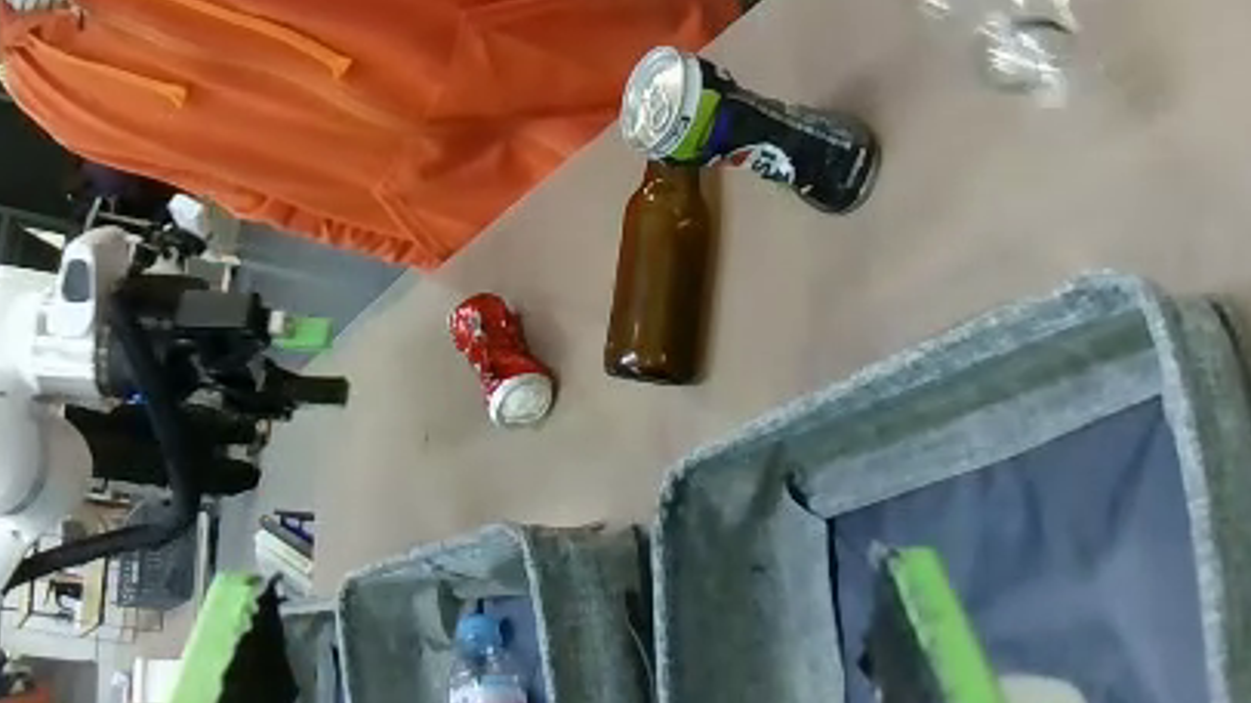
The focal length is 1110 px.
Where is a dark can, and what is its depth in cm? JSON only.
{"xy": [688, 112], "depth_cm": 51.7}
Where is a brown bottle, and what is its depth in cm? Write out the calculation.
Pixel: (654, 343)
Endpoints: (616, 266), (708, 280)
Span in pixels = sqrt((708 - 616)^2 + (280 - 266)^2) = 93 px
Real span ≈ 5.7 cm
Distance = focal length * real span / span in pixels = 1110 * 5.7 / 93 = 68.0 cm
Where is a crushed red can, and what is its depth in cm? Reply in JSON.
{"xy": [488, 337], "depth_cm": 85.9}
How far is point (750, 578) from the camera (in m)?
0.543
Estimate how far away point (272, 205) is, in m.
1.014
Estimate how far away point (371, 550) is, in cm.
107.8
